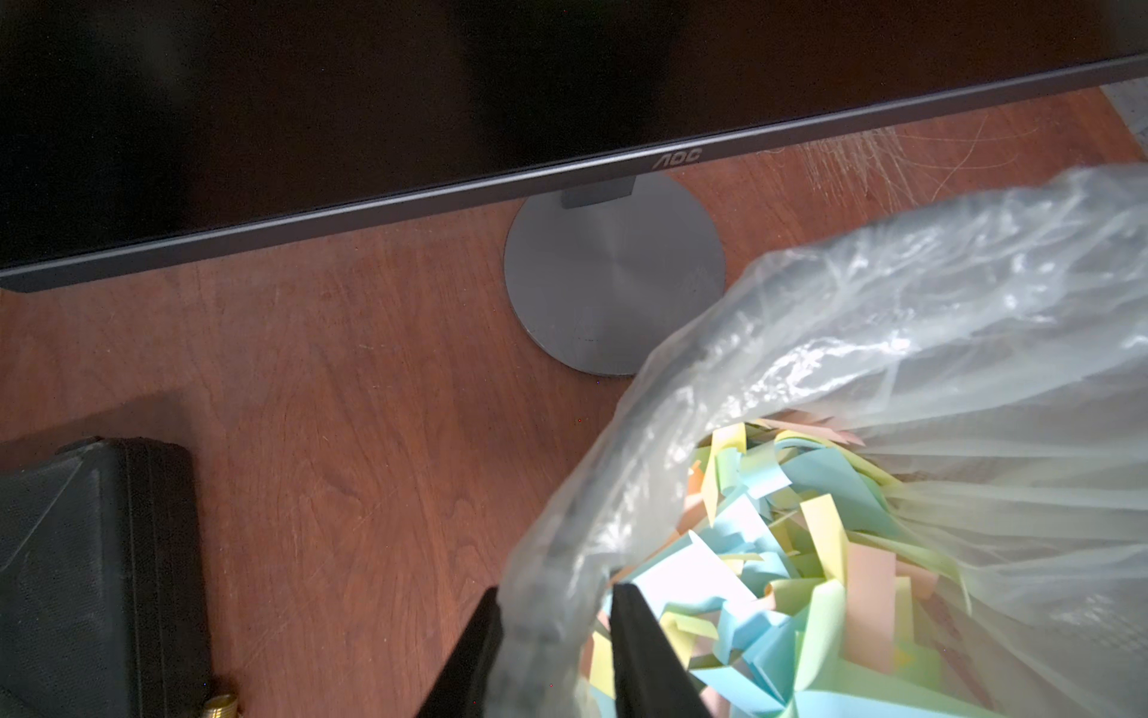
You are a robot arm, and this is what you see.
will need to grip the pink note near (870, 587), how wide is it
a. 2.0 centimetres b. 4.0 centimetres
a.
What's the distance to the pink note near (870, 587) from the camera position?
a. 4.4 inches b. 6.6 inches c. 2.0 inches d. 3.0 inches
b.
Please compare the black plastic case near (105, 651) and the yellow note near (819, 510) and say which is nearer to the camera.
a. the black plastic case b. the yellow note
b.
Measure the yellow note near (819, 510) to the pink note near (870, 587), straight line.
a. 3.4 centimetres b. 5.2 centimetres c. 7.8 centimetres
a.
